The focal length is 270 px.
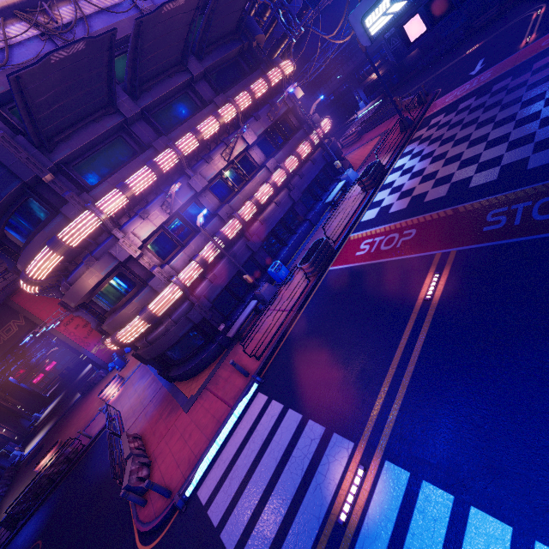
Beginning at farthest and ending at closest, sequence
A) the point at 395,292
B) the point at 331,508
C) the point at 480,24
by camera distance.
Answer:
the point at 480,24, the point at 395,292, the point at 331,508

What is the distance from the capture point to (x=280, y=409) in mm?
9516

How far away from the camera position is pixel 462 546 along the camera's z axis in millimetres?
4512

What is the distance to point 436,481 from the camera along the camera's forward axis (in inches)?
210

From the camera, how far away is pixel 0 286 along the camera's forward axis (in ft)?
76.7

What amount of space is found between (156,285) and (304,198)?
12402 mm

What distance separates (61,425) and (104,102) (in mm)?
32886

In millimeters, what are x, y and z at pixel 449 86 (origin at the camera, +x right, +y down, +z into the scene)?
(14379, -15434, 22500)

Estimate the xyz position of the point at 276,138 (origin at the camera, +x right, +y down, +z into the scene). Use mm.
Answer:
(153, -9721, 19625)

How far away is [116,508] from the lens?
470 inches

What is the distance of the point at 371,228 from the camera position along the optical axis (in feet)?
47.1

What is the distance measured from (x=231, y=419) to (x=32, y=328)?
3201cm

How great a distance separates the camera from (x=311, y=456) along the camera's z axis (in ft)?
24.5

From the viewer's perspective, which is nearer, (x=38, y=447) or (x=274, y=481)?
(x=274, y=481)

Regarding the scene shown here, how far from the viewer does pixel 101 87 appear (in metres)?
11.9

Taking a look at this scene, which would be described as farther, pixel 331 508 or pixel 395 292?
pixel 395 292

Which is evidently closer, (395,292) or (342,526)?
(342,526)

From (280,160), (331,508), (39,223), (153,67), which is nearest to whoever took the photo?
(331,508)

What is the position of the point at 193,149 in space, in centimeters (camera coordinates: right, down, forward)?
(-439, -676, 1487)

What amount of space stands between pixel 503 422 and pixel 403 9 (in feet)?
30.3

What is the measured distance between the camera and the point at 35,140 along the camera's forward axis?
36.8 feet

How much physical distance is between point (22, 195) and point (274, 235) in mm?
12711

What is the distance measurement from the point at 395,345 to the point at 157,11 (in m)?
15.0
